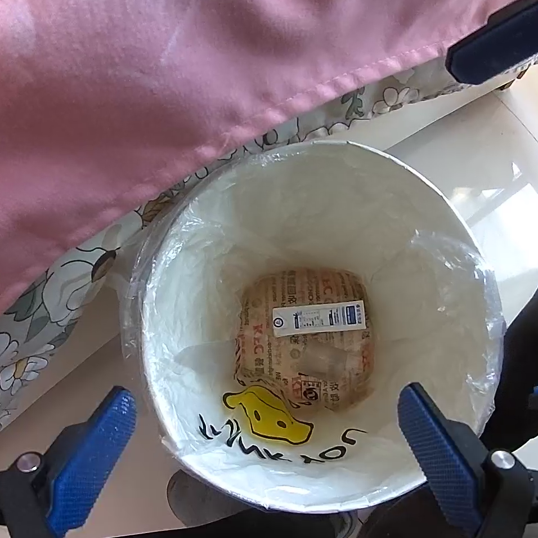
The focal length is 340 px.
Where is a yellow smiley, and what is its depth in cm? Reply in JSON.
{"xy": [265, 415], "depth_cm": 33.5}
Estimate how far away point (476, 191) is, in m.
0.54
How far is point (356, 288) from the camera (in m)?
0.46
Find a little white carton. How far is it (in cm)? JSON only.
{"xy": [318, 318], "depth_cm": 43.8}
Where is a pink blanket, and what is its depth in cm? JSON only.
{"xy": [40, 119], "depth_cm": 6.0}
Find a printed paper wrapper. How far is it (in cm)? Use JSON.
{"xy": [299, 366], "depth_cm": 47.2}
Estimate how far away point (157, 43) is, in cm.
6.4
